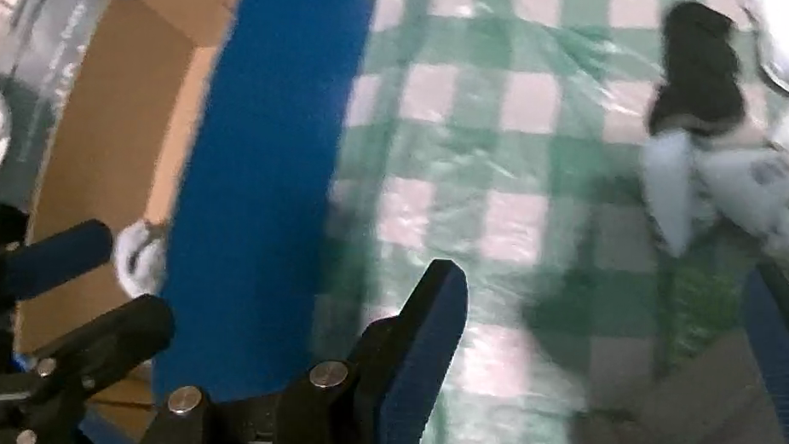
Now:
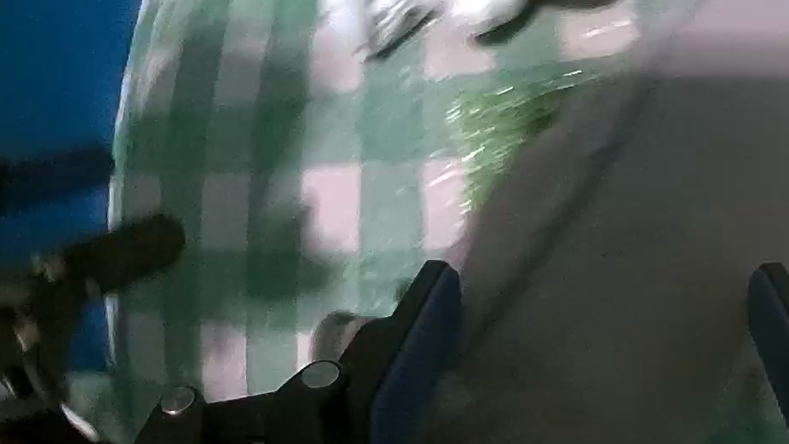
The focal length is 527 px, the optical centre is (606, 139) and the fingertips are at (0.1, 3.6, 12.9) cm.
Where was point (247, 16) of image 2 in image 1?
[518, 169]
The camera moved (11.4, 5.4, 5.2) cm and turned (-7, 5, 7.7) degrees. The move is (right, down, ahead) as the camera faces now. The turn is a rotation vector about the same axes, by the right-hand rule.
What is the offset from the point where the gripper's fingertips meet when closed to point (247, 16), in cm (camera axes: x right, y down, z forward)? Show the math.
In image 1: (518, 169)
Lens distortion: too large to triangulate
Depth by eye ~ 21.9 cm
Right of the camera ~ -18.4 cm
Down from the camera ~ -6.3 cm
Offset = (right, down, depth) - fingertips = (-18.4, -6.3, 21.9) - (0.1, 3.6, 12.9) = (-18.5, -9.9, 9.0) cm
If I closed now, would that point be between the fingertips? no
